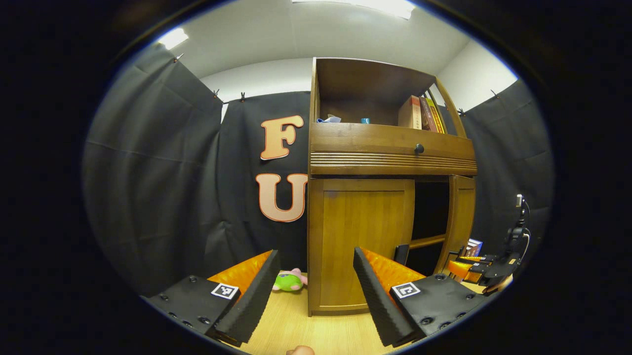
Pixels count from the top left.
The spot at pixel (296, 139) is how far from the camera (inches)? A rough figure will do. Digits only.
39

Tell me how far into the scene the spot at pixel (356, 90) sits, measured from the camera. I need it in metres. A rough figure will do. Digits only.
0.76

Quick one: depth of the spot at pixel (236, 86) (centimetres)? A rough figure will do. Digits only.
120

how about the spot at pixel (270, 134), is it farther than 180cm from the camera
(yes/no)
No.

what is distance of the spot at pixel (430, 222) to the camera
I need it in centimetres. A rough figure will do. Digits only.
46

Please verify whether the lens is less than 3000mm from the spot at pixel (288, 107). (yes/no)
Yes.

